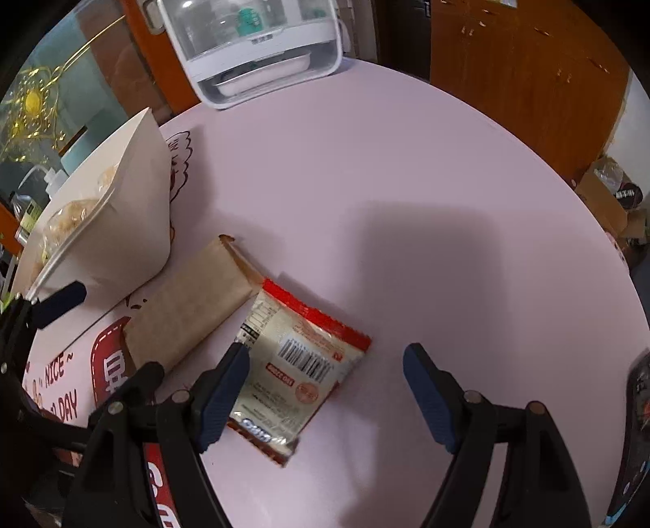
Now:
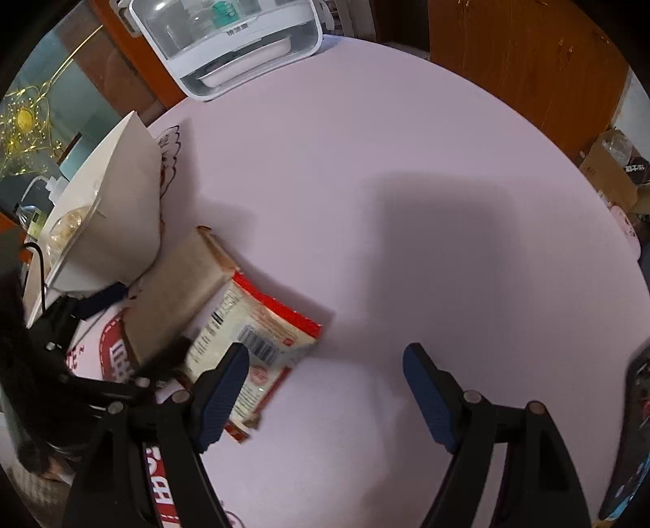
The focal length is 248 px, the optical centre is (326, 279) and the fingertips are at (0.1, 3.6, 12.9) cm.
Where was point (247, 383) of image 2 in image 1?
[291, 402]
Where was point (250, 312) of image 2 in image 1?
[292, 325]
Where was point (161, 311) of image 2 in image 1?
[173, 322]
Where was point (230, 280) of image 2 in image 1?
[260, 291]
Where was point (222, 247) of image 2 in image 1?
[247, 259]
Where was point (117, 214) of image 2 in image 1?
[127, 210]
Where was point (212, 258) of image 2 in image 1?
[237, 269]
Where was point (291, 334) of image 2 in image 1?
[338, 348]
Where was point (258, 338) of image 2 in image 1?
[305, 353]
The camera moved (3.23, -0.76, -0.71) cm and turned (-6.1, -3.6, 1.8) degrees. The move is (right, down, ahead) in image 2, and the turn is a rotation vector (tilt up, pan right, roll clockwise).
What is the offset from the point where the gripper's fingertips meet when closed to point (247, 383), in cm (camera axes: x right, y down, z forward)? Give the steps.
In image 1: (291, 402)
Lens distortion: large, but it has little effect on this depth
With the camera's turn undone = (291, 402) rotated by (6.1, 3.6, -1.8) degrees = (311, 371)
Shift in x = 311 - 247 = 64 px
Pixels from centre = 311 - 326 = -15 px
Depth = (focal length * move right - pixels from centre * move ahead) / shift = (248 * 3.23 - (-15) * (-0.71)) / 64 = (801.04 - 10.65) / 64 = 790.39 / 64 = 12.3 cm
Right of the camera ≈ -4.3 cm
Down from the camera ≈ 5.7 cm
Offset = (right, down, depth) - fingertips = (-4.3, 5.7, 12.3) - (0.1, 3.6, 12.9) = (-4.4, 2.1, -0.6) cm
Between the fingers? no
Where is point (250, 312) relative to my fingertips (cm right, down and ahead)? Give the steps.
In image 1: (292, 325)
Lens distortion: small
With the camera's turn undone = (292, 325) rotated by (6.1, 3.6, -1.8) degrees = (309, 299)
Shift in x = 309 - 250 = 59 px
Pixels from centre = 309 - 326 = -17 px
Depth = (focal length * move right - pixels from centre * move ahead) / shift = (248 * 3.23 - (-17) * (-0.71)) / 59 = (801.04 - 12.07) / 59 = 788.97 / 59 = 13.4 cm
Right of the camera = (x - centre x) * depth / focal length = (250 - 326) * 13.4 / 248 = -4.1 cm
Down from the camera = (y - centre y) * depth / focal length = (312 - 279) * 13.4 / 248 = 1.8 cm
Offset = (right, down, depth) - fingertips = (-4.1, 1.8, 13.4) - (0.1, 3.6, 12.9) = (-4.2, -1.8, 0.5) cm
Between the fingers? maybe
